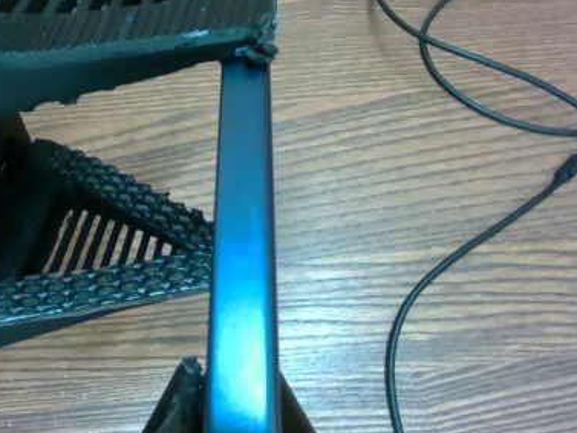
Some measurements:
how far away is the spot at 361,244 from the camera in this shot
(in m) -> 0.319 m.
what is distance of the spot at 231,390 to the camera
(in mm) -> 64 mm, roughly.
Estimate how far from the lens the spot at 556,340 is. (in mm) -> Maybe 304 mm.
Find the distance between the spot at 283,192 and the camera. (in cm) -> Roughly 33.0 cm from the viewpoint.
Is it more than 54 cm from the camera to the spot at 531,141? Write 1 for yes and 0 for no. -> 0
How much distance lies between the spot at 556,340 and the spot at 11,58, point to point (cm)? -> It comes to 32.2 cm.
